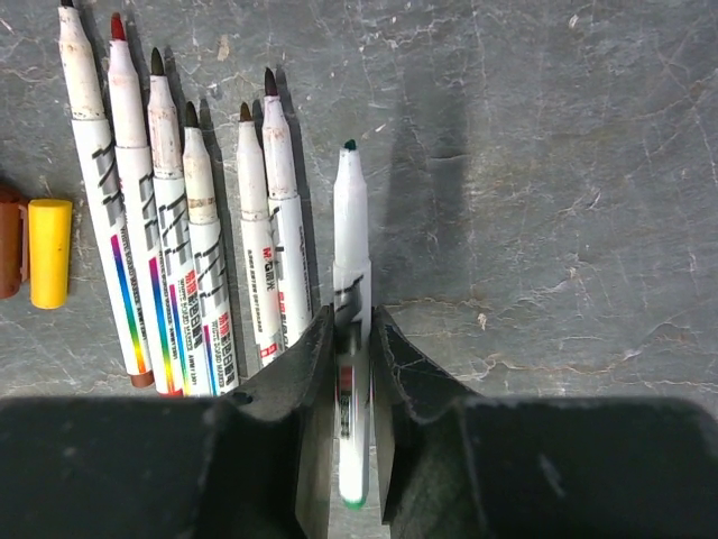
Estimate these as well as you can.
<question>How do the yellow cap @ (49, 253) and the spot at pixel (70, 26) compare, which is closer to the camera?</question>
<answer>The closer one is the spot at pixel (70, 26).</answer>
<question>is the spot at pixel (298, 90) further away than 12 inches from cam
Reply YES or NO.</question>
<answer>NO.</answer>
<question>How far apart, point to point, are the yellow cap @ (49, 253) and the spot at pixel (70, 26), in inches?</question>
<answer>About 2.8 inches, straight-line.</answer>
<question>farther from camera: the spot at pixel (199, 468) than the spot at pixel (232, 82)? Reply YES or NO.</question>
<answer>NO.</answer>
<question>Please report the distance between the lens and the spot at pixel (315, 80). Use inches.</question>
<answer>Somewhere near 5.0 inches.</answer>
